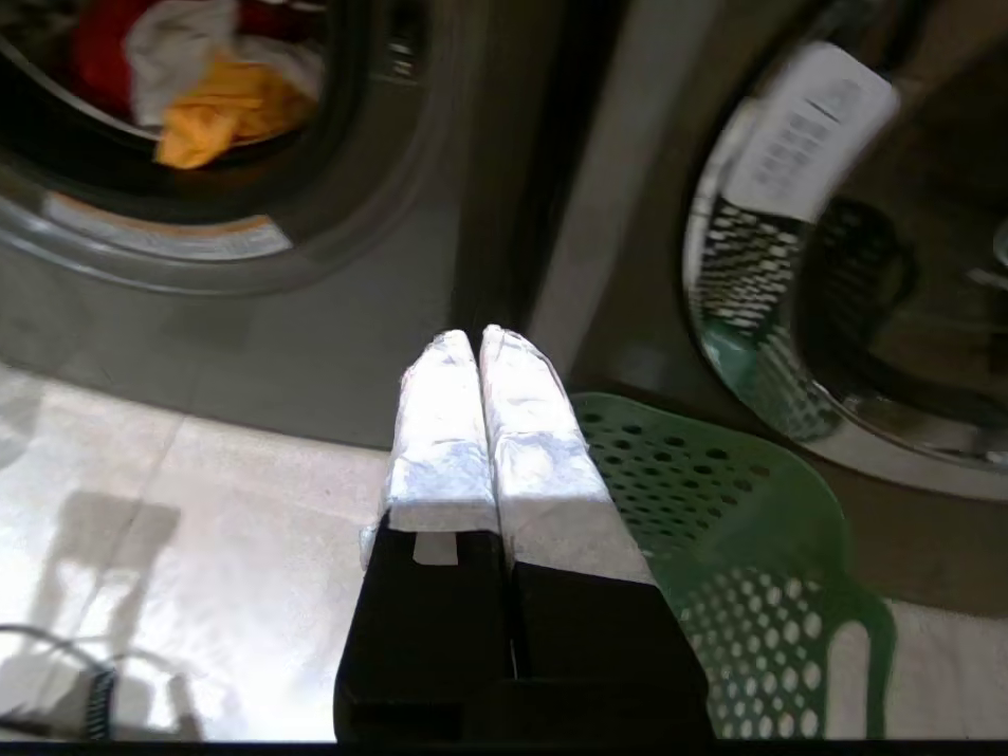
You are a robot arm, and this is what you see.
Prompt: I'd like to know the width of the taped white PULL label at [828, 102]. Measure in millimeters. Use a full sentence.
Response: The span of the taped white PULL label at [828, 102] from edge to edge is 55 mm.

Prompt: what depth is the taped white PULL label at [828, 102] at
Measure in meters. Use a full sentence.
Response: The estimated depth of the taped white PULL label at [828, 102] from the camera is 0.340 m.

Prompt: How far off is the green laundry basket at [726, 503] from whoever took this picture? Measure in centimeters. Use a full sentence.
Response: The distance from the camera to the green laundry basket at [726, 503] is 66.6 cm.

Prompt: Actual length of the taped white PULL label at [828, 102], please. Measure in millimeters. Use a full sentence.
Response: Lengthwise, the taped white PULL label at [828, 102] comes in at around 93 mm.

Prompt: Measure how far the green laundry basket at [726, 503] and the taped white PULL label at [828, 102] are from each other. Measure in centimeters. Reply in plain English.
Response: Straight-line distance, the green laundry basket at [726, 503] to the taped white PULL label at [828, 102]: 42.9 cm.

